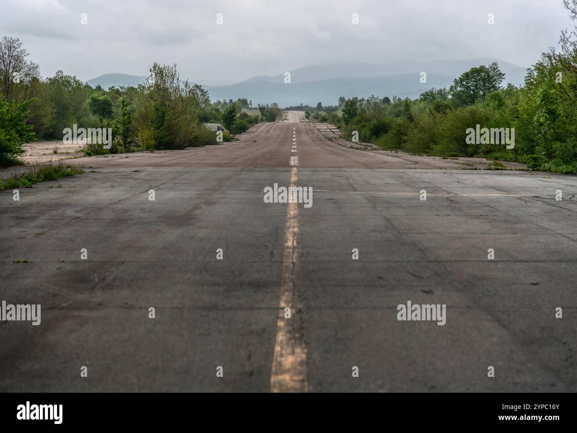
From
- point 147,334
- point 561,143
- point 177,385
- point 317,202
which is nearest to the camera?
point 177,385

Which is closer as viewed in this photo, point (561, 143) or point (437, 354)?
point (437, 354)

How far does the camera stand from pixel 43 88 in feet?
223

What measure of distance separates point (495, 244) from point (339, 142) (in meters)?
53.6

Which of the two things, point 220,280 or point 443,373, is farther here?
point 220,280

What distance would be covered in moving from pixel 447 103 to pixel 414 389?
47.9 meters

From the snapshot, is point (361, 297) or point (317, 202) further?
point (317, 202)

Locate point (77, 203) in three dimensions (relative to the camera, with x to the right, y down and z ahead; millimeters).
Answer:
(-5014, -312, 12089)

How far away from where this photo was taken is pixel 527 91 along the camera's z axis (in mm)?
26933

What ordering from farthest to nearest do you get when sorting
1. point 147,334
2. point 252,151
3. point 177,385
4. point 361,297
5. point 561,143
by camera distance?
1. point 252,151
2. point 561,143
3. point 361,297
4. point 147,334
5. point 177,385

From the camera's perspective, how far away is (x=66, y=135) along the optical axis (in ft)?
240

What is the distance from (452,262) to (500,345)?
2.81 m

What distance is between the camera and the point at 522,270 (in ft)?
21.9

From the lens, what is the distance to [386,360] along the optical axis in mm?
4012

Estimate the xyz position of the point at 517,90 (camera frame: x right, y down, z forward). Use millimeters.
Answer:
(17111, -9411, 38109)

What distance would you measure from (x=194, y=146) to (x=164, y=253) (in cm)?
4368

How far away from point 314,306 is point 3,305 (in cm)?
323

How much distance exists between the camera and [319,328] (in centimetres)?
463

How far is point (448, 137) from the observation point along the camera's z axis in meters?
35.5

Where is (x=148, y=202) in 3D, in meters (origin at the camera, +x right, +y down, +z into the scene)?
(-3.33, -0.32, 12.13)

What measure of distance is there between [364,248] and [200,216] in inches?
155

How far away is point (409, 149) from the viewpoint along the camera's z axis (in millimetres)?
42072

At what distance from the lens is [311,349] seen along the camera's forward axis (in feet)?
13.8
